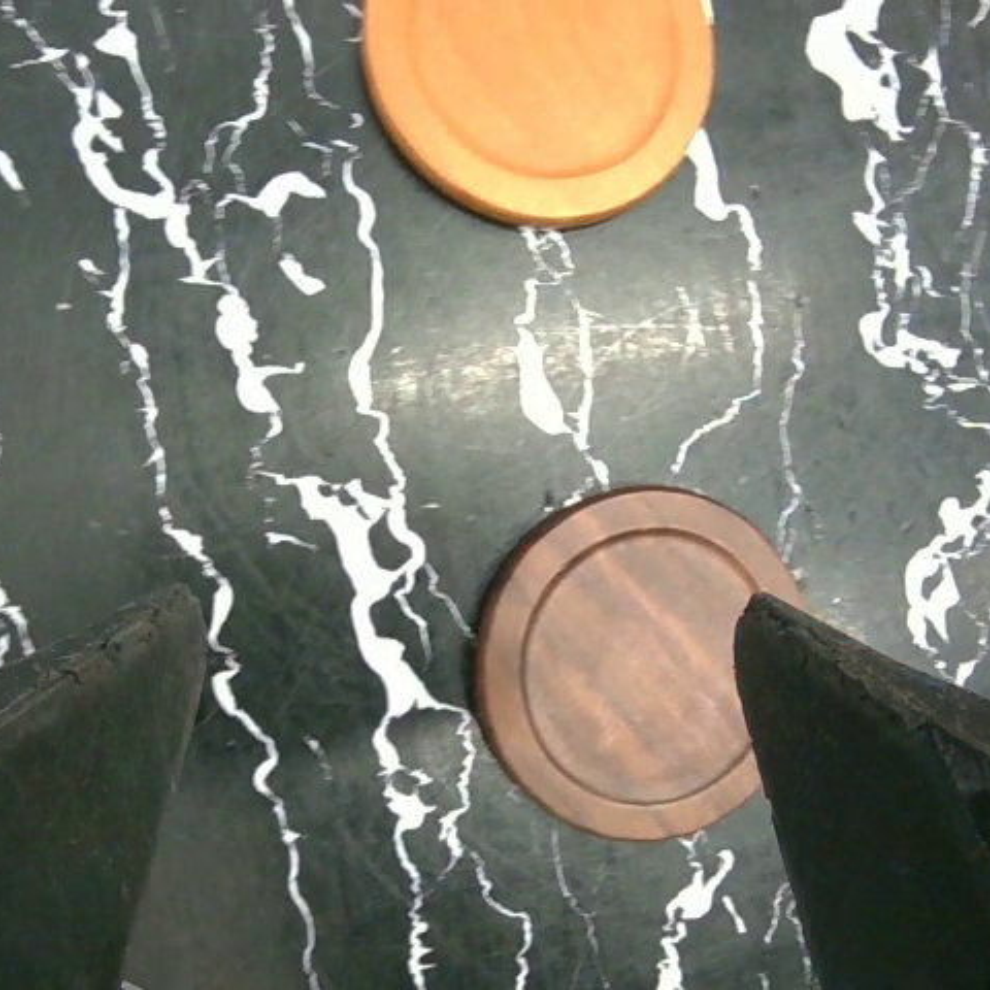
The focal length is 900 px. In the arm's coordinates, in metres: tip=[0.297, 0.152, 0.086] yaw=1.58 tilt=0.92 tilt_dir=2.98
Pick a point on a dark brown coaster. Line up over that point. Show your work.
Dark brown coaster: at (634, 576)
Where the gripper would land: (409, 581)
Error right in the image ≈ 0.056 m
Error up in the image ≈ 0.000 m
Image right, in the arm's axes = (cos(yaw), sin(yaw)) = (cos(1.58), sin(1.58)) = (-0.009, 1.000)
Image up, in the arm's axes = (-sin(yaw), cos(yaw)) = (-1.000, -0.009)
Move = error right * image right + error up * image up = 0.056 * (-0.009, 1.000) + 0.000 * (-1.000, -0.009) = (-0.001, 0.056) m
New position = tip + move = (0.297, 0.152) + (-0.001, 0.056) = (0.296, 0.208) m
Length of the move = sqrt((-0.001)^2 + 0.056^2) = 0.056 m
Lined up already (within 0.02 m)? 0.056 >= 0.02, so no
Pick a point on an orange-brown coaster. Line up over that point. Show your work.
Orange-brown coaster: at (543, 93)
Where the gripper would land: (409, 581)
Error right in the image ≈ 0.032 m
Error up in the image ≈ 0.120 m
Image right, in the arm's axes = (cos(yaw), sin(yaw)) = (cos(1.58), sin(1.58)) = (-0.009, 1.000)
Image up, in the arm's axes = (-sin(yaw), cos(yaw)) = (-1.000, -0.009)
Move = error right * image right + error up * image up = 0.032 * (-0.009, 1.000) + 0.120 * (-1.000, -0.009) = (-0.120, 0.031) m
New position = tip + move = (0.297, 0.152) + (-0.120, 0.031) = (0.177, 0.183) m
Length of the move = sqrt((-0.120)^2 + 0.031^2) = 0.124 m
Lined up already (within 0.02 m)? 0.124 >= 0.02, so no
